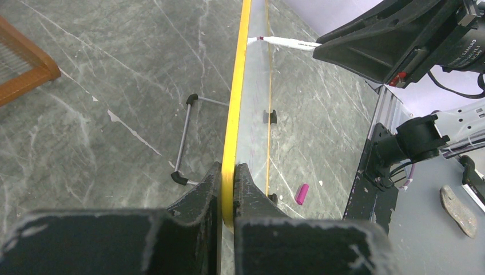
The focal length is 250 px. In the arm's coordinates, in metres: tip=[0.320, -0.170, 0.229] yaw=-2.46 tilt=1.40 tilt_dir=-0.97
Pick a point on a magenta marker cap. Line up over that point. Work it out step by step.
Magenta marker cap: at (303, 189)
Where the gripper would land: (231, 168)
Offset right in the picture ≈ 0.243 m
Offset up in the picture ≈ 0.080 m, after correcting for the viewing angle (in raw pixels, the point is below the landing spot)
Picture right, in the arm's axes = (cos(yaw), sin(yaw)) = (cos(-2.46), sin(-2.46)) = (-0.777, -0.630)
Picture up, in the arm's axes = (-sin(yaw), cos(yaw)) = (0.630, -0.777)
Move = offset right · picture right + offset up · picture up = 0.243 · (-0.777, -0.630) + 0.080 · (0.630, -0.777) = (-0.138, -0.215) m
New position = tip + move = (0.320, -0.170) + (-0.138, -0.215) = (0.182, -0.385) m
Length of the move = √((-0.138)² + (-0.215)²) = 0.255 m
Lined up before moving (within 0.02 m)? 0.255 ≥ 0.02, so no
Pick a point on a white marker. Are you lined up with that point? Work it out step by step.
White marker: at (297, 44)
Where the gripper would land: (231, 168)
Offset right in the picture ≈ 0.080 m
Offset up in the picture ≈ 0.165 m
Picture right, in the arm's axes = (cos(yaw), sin(yaw)) = (cos(-2.46), sin(-2.46)) = (-0.777, -0.630)
Picture up, in the arm's axes = (-sin(yaw), cos(yaw)) = (0.630, -0.777)
Move = offset right · picture right + offset up · picture up = 0.080 · (-0.777, -0.630) + 0.165 · (0.630, -0.777) = (0.042, -0.179) m
New position = tip + move = (0.320, -0.170) + (0.042, -0.179) = (0.362, -0.349) m
Length of the move = √(0.042² + (-0.179)²) = 0.184 m
Lined up (within 0.02 m)? 0.184 ≥ 0.02, so no
